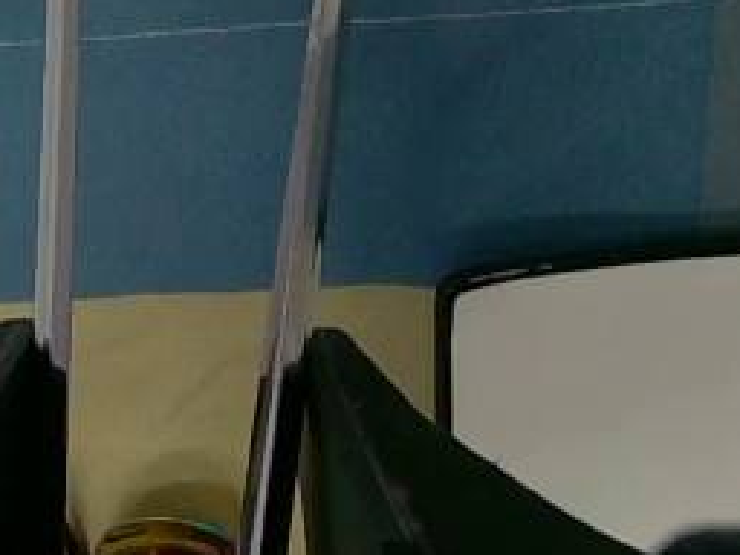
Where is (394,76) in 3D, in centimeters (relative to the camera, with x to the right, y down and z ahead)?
(0.5, -4.4, 24.8)

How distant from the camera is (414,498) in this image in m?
0.089

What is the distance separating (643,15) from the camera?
0.793 ft

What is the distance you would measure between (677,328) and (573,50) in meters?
0.064

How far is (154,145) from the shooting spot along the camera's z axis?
25.5 cm

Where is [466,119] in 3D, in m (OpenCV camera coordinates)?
(0.021, -0.035, 0.250)

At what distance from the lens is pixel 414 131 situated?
9.90 inches

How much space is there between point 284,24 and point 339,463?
162 millimetres

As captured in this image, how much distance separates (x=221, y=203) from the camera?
259 millimetres

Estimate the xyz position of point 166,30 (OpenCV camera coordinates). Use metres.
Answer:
(-0.045, -0.055, 0.246)

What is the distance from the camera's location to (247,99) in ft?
0.824

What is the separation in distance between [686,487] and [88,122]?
0.523 ft

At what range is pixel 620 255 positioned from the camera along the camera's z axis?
9.84 inches

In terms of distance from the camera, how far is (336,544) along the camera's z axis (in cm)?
9.9

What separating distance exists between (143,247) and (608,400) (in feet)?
0.363

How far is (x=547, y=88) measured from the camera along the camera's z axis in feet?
0.810

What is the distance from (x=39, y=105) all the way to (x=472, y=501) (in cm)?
19.0
